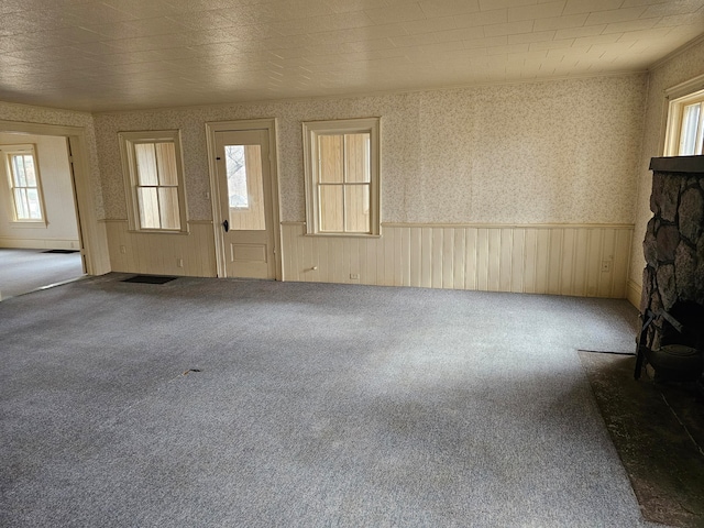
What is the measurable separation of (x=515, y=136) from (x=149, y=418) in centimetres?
463

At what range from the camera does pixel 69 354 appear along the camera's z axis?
12.1 ft

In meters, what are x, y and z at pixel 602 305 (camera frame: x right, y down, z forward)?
(2.72, 0.45, 4.79)

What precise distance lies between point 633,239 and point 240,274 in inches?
198

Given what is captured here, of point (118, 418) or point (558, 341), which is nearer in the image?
point (118, 418)

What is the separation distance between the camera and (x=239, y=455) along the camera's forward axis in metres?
2.28

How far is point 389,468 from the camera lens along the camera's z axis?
2.16 m

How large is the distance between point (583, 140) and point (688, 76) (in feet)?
4.22

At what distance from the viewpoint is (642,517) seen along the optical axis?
1.82 meters

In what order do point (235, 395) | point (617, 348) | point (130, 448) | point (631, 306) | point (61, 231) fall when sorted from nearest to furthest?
point (130, 448) → point (235, 395) → point (617, 348) → point (631, 306) → point (61, 231)

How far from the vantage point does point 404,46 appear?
3.42 metres

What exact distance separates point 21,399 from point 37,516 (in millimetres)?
1342

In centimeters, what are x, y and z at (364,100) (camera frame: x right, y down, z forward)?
(16, -204, 551)

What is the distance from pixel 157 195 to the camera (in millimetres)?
6688

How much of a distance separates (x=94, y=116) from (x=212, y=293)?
3.45 m

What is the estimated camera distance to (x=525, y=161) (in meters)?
5.11

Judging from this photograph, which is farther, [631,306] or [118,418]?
[631,306]

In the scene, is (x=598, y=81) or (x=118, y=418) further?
(x=598, y=81)

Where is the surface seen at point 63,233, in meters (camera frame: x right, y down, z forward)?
(-5.93, -0.62, 9.05)

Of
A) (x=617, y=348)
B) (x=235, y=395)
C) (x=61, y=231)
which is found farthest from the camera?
(x=61, y=231)

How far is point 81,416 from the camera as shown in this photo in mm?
2691

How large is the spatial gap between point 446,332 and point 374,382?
47.8 inches

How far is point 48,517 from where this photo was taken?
1878 mm
